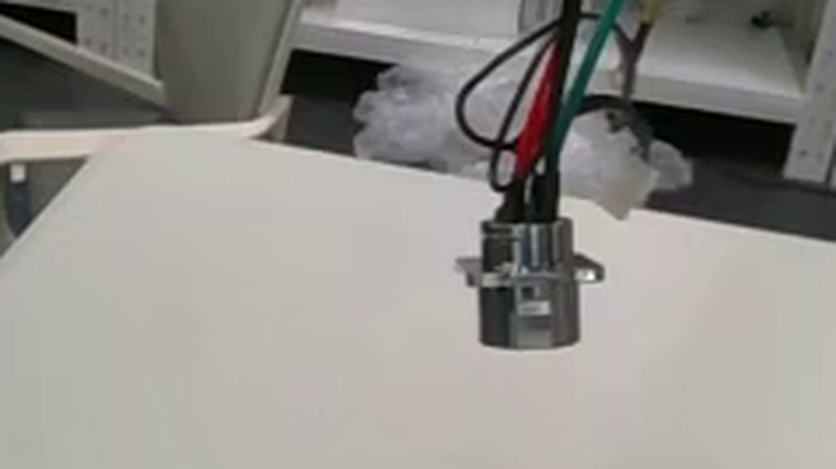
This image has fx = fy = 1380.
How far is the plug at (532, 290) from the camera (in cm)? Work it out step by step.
Real size ~ 2.9 cm
Endpoints: (529, 223), (535, 349)
Size in pixels = sqrt((535 - 529)**2 + (349 - 223)**2) = 126 px
Depth = focal length * real size / size in pixels = 1380 * 2.9 / 126 = 31.8 cm
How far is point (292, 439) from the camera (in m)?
0.72
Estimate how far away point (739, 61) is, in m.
3.12
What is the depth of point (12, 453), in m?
0.68
